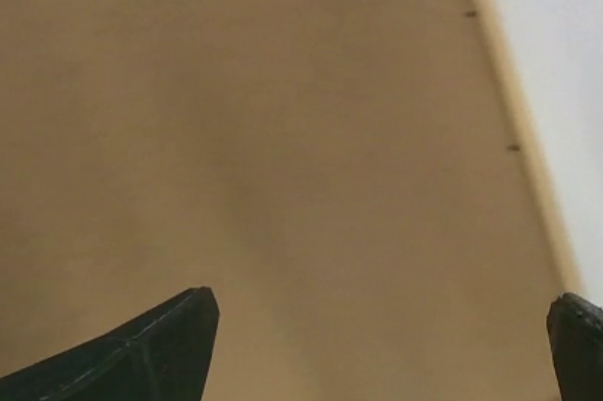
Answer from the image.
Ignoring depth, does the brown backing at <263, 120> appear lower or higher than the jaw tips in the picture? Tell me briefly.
The brown backing at <263, 120> is higher in the picture.
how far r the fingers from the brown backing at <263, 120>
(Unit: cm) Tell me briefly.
Measured from the fingertips, the brown backing at <263, 120> is 24.7 cm away.
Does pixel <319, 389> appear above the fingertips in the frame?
No.
